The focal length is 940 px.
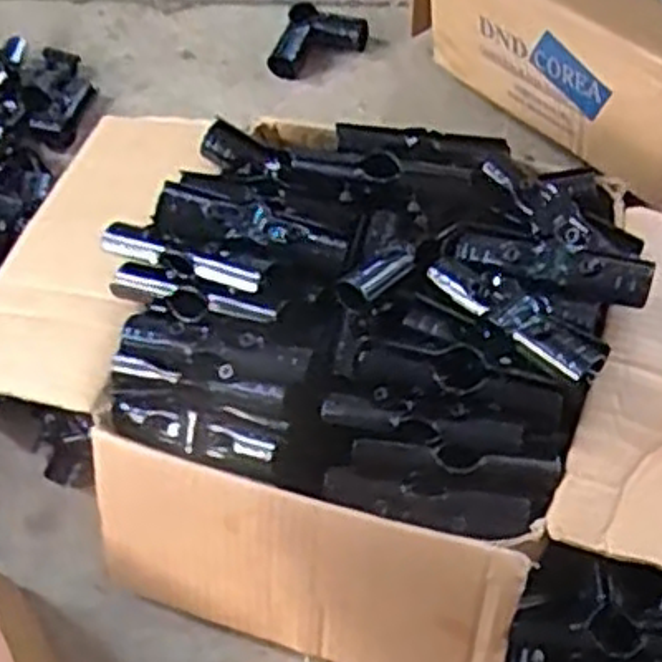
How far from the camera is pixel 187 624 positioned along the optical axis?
2.322ft

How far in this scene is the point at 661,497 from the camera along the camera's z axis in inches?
22.62

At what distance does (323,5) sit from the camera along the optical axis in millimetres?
1025

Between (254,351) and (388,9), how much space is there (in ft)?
1.841

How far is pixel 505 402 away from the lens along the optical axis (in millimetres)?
581

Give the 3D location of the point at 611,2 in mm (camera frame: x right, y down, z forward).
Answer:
(202, -237, 673)

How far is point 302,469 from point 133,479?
0.119 meters

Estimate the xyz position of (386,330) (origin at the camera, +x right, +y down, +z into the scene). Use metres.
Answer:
(0.037, 0.000, 0.624)

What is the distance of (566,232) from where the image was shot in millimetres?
634

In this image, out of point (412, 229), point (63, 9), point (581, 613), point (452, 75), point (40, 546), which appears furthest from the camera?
point (63, 9)

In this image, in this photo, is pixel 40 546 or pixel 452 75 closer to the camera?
pixel 40 546

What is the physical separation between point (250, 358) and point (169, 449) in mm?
88

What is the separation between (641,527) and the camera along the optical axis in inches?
22.33

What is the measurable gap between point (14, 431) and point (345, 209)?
340 millimetres

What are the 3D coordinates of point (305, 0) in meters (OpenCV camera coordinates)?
(-0.025, -0.350, 1.028)

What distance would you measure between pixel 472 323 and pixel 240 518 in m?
0.196

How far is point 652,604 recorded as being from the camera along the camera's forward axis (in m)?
0.578

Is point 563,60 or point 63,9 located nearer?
point 563,60

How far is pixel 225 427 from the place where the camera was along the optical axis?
629 mm

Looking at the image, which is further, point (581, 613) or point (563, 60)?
point (563, 60)

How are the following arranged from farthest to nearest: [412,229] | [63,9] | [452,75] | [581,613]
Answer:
[63,9] > [452,75] > [412,229] > [581,613]

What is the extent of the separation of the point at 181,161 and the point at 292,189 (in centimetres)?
9.6

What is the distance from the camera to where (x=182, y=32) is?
3.521 feet
